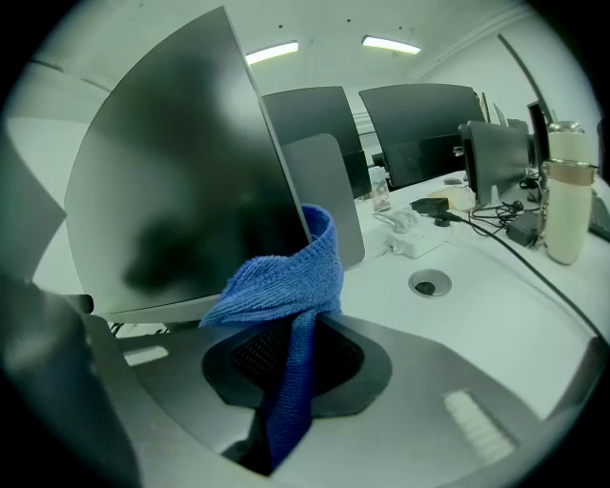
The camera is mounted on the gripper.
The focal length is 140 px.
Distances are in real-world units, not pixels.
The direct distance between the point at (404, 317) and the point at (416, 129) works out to 600mm.
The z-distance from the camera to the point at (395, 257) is 264mm.
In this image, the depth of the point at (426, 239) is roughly 224mm.
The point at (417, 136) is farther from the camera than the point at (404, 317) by 212mm.
